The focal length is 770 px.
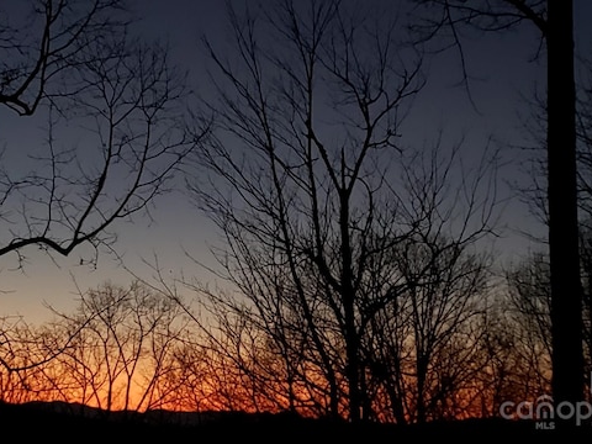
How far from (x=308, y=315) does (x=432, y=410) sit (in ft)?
8.32

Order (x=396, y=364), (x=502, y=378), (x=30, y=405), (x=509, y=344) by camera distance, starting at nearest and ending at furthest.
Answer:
(x=30, y=405), (x=396, y=364), (x=502, y=378), (x=509, y=344)

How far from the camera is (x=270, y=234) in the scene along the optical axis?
9932 millimetres

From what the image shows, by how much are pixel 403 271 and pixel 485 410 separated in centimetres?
350

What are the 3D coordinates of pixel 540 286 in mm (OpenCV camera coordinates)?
(6044, 1599, 18814)

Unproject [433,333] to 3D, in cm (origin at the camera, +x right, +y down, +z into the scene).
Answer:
(199, 162, 1111)

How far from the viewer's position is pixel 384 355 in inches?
400

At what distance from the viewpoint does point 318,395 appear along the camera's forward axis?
32.4 feet

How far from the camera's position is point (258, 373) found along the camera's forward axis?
398 inches

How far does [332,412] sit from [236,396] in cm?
145

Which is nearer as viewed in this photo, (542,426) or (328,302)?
(542,426)

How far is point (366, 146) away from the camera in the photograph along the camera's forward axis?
1021 cm

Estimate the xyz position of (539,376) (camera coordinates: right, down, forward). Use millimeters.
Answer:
(6389, 4062, 19990)

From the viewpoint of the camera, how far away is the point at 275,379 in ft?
33.0

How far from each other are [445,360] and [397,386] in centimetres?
123

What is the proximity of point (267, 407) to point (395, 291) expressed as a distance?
2296mm

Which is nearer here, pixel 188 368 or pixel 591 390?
pixel 188 368

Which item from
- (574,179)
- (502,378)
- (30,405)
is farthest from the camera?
(502,378)

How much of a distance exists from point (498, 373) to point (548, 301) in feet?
25.0

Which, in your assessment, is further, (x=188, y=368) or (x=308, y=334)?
(x=188, y=368)

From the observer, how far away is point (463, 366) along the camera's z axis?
1130cm

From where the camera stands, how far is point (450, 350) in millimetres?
11332

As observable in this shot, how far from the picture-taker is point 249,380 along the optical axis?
1017 centimetres
